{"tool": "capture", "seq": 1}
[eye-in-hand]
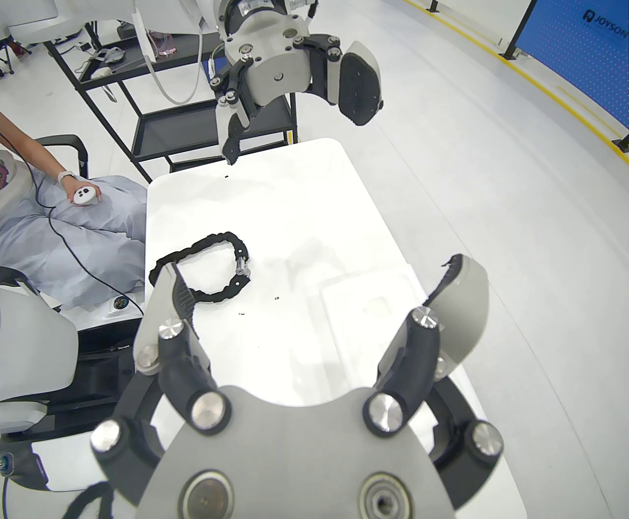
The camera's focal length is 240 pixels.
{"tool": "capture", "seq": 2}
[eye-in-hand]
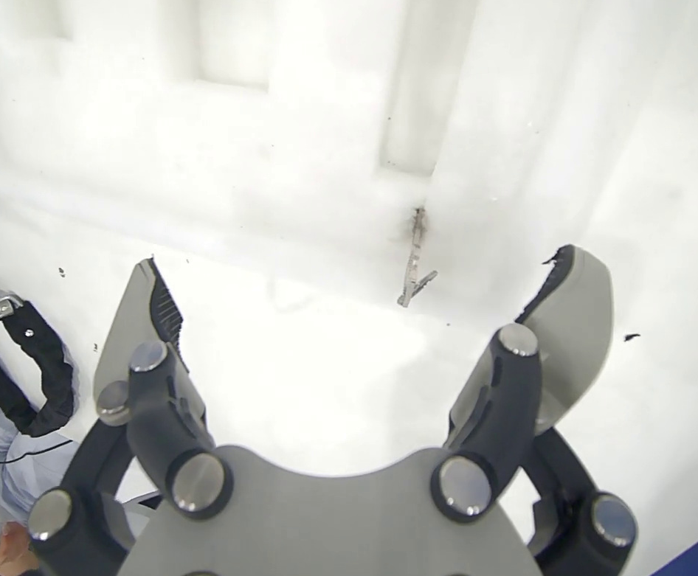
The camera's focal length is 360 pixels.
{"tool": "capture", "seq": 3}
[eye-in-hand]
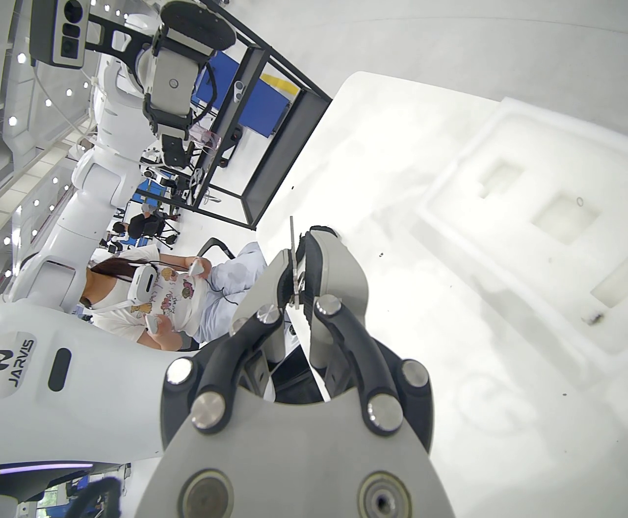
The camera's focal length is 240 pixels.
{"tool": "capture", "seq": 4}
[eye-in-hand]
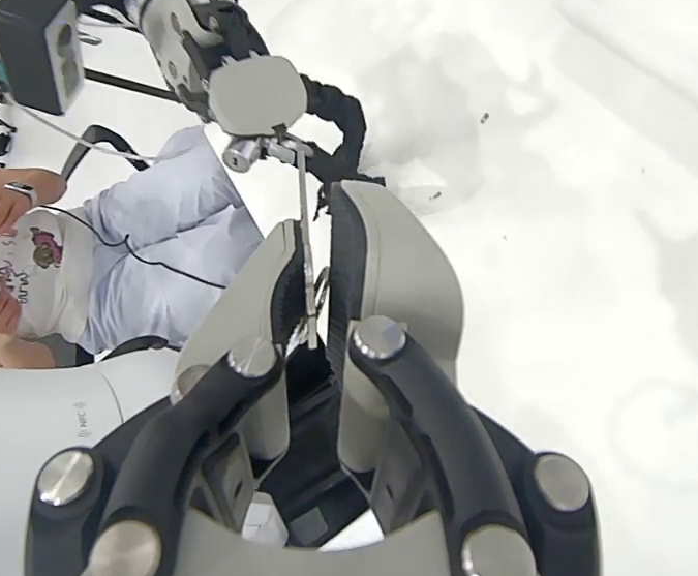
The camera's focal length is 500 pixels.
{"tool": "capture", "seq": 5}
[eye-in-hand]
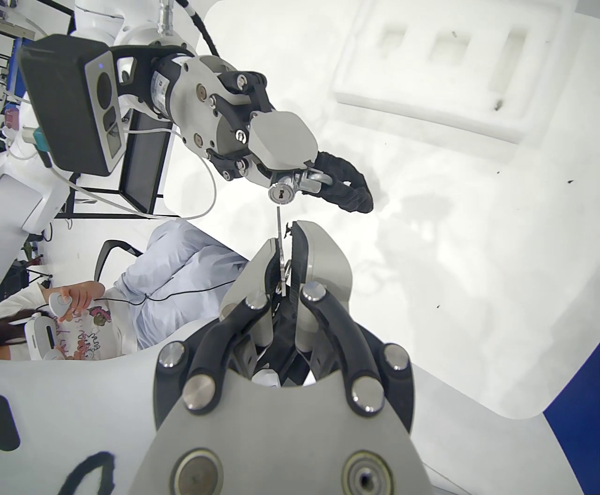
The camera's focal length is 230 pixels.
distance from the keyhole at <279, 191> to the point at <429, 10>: 42.5 centimetres
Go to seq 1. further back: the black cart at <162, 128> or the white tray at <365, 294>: the black cart
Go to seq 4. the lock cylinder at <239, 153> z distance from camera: 27.4 centimetres
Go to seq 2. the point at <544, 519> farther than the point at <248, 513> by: 2.6 centimetres
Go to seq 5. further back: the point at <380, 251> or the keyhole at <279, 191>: the point at <380, 251>
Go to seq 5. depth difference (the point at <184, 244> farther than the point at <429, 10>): 53.1 centimetres
